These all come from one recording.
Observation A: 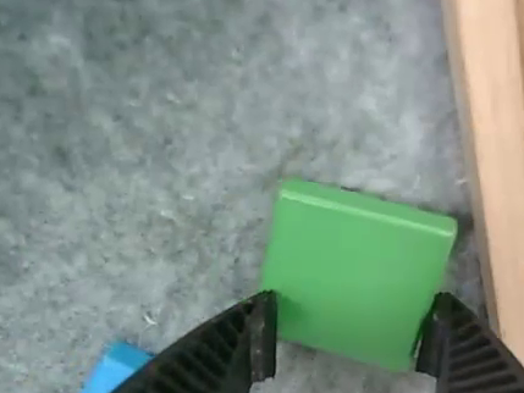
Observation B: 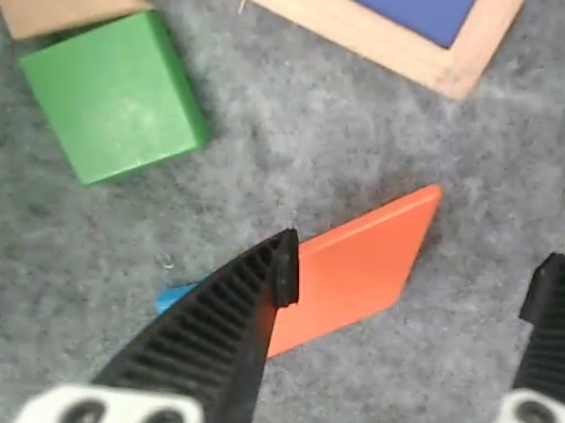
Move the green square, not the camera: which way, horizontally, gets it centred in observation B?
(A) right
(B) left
A

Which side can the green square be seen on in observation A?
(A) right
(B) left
A

